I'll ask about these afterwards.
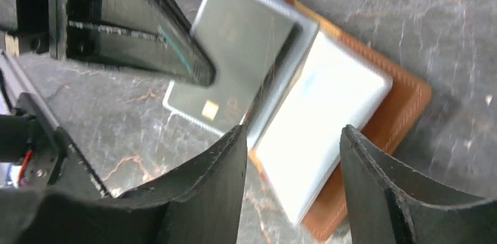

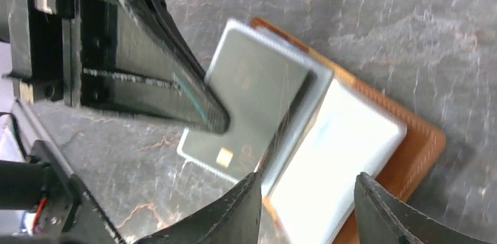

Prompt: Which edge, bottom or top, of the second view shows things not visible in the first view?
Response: top

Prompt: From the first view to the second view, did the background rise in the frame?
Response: no

